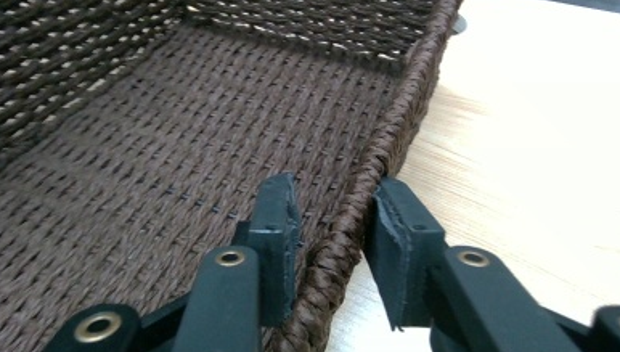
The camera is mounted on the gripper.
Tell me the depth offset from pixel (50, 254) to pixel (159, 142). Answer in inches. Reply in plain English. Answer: About 1.9 inches.
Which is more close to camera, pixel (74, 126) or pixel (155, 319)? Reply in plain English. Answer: That would be pixel (155, 319).
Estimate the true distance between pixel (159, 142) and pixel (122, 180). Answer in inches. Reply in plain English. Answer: Just about 1.4 inches.
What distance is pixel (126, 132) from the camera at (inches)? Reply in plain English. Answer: About 10.0 inches.
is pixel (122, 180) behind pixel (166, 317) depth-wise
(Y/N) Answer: Y
